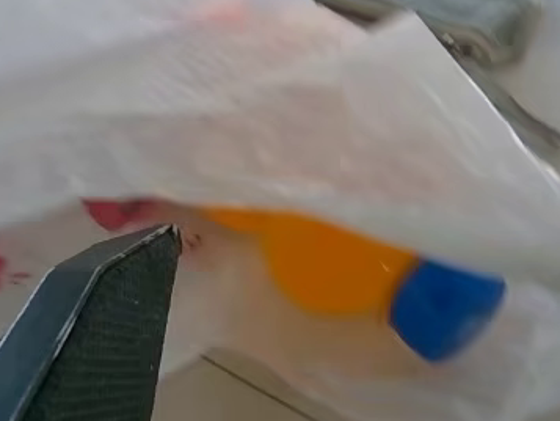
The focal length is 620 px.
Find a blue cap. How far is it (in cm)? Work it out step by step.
Pixel: (457, 310)
Opposite edges: (408, 276), (480, 332)
Size in the image = √((480 - 408)² + (332 - 276)²) = 91 px
True size ≈ 2.4 cm
Distance from the camera = focal length · true size / size in the image = 620 · 2.4 / 91 = 16.4 cm
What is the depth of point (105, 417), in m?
0.07
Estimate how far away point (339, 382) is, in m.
0.16
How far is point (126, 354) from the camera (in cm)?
7.7
